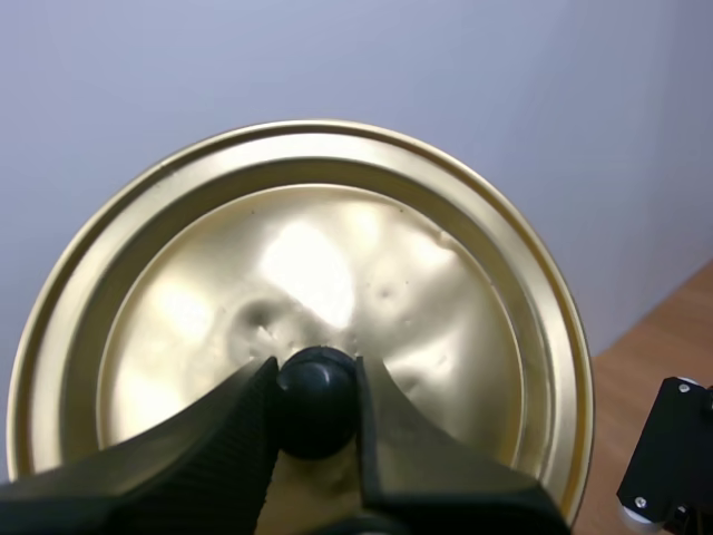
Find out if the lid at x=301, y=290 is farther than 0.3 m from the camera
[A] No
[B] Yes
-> [A] No
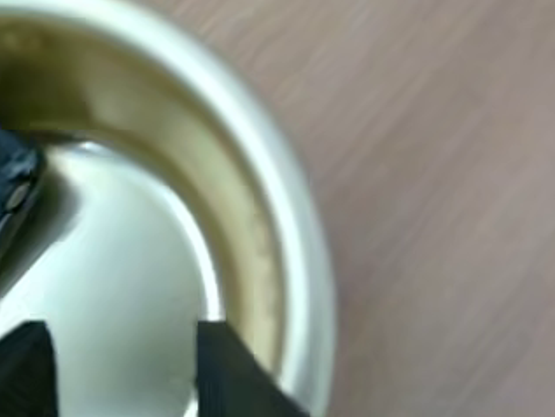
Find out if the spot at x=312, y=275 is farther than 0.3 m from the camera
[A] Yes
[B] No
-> [B] No
